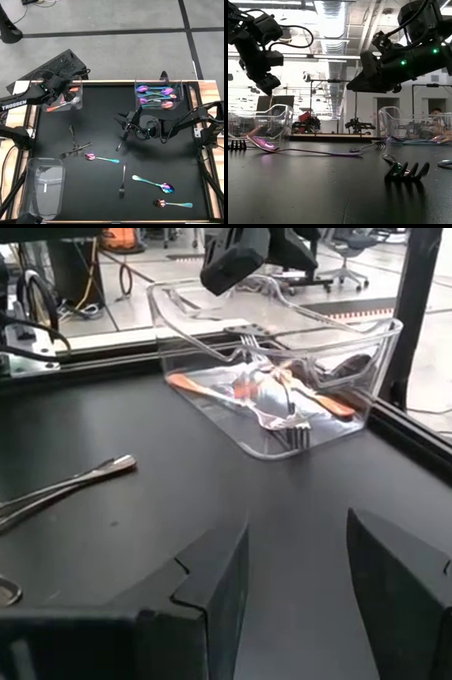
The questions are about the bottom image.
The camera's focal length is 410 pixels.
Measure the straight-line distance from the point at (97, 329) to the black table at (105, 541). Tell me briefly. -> Straight line: 3.290 m.
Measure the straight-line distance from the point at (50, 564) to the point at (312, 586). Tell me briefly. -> Straight line: 0.170 m.
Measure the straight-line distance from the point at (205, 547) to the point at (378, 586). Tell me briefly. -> Straight line: 0.037 m.
